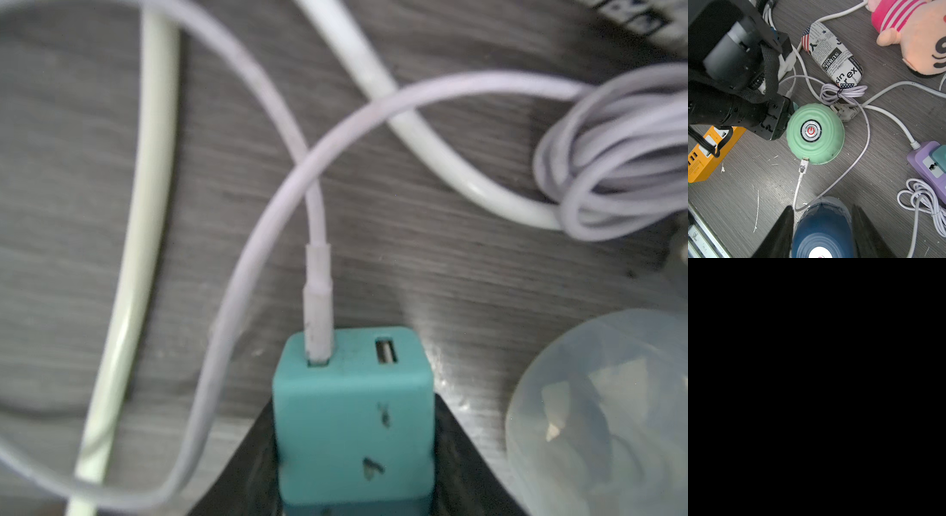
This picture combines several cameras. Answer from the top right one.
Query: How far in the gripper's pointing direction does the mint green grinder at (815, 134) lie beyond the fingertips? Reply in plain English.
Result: The mint green grinder at (815, 134) lies ahead of the gripper tips, along the gripper axis, by 10.3 centimeters.
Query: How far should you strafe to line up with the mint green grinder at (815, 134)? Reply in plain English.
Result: In the left-right direction, the mint green grinder at (815, 134) is displaced from the claw by 1.4 centimeters to the left.
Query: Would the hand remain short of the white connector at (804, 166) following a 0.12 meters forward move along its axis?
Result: No
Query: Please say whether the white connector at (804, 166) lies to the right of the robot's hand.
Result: No
